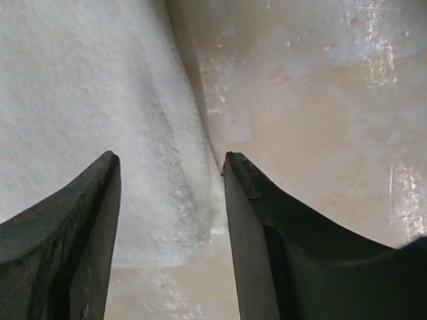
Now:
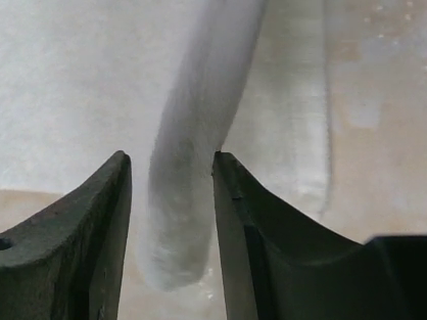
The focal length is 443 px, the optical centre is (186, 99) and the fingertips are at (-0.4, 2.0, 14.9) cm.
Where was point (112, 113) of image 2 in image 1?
[16, 174]
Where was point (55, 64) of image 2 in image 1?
out of view
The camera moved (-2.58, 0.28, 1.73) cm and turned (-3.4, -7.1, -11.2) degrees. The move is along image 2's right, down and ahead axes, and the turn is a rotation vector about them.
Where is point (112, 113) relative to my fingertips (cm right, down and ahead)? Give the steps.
Match in image 1: (16, 174)
Lens distortion: small
Without the rotation = (16, 174) rotated by (3.4, 7.1, 11.2) degrees = (69, 117)
Parallax in x = 69 - 112 = -43 px
Pixels from centre = 69 - 186 = -117 px
Depth = (focal length · move right - pixels from centre · move ahead) / parallax = (443 · (-2.58) - (-117) · 1.73) / (-43) = (-1142.94 - (-202.41)) / (-43) = -940.53 / (-43) = 21.9 cm
Right of the camera = (x - centre x) · depth / focal length = (112 - 186) · 21.9 / 443 = -3.7 cm
Down from the camera = (y - centre y) · depth / focal length = (113 - 99) · 21.9 / 443 = 0.7 cm
From the fingertips = (right, down, depth) - fingertips = (-3.7, 0.7, 21.9) - (-0.4, 2.0, 14.9) = (-3.3, -1.3, 7.0) cm
Would the fingertips close on that exact spot? no
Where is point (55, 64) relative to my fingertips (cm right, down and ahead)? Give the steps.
Match in image 1: out of view, so can't triangulate
Depth by eye ≈ 20.5 cm
Right of the camera = (x - centre x) · depth / focal length = (55 - 186) · 20.5 / 443 = -6.1 cm
Down from the camera = (y - centre y) · depth / focal length = (64 - 99) · 20.5 / 443 = -1.6 cm
From the fingertips = (right, down, depth) - fingertips = (-6.1, -1.6, 20.5) - (-0.4, 2.0, 14.9) = (-5.7, -3.6, 5.6) cm
Would the fingertips close on that exact spot? no
